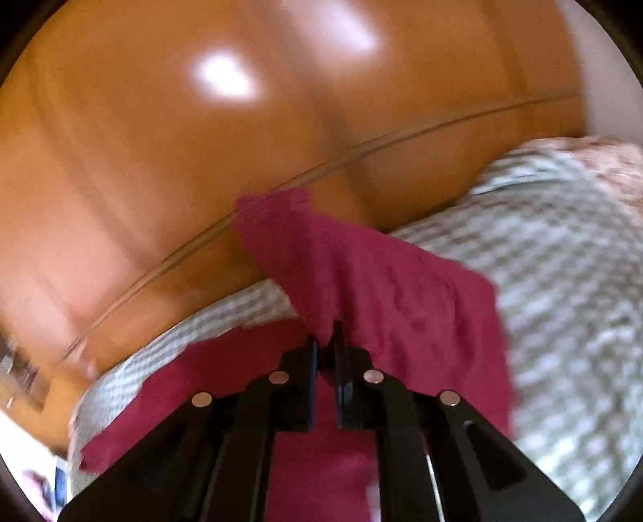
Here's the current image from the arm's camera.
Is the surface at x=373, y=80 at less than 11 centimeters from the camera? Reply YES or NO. NO
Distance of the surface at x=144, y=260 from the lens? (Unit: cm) The camera is 39.3 centimeters from the surface at x=144, y=260.
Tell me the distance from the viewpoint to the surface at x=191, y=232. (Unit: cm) Approximately 37.9 centimeters.
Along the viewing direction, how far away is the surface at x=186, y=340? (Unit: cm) The surface at x=186, y=340 sits about 40.6 centimeters away.
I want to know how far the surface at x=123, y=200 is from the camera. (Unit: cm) The camera is 32.0 centimeters from the surface at x=123, y=200.
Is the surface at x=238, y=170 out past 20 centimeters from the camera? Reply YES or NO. YES
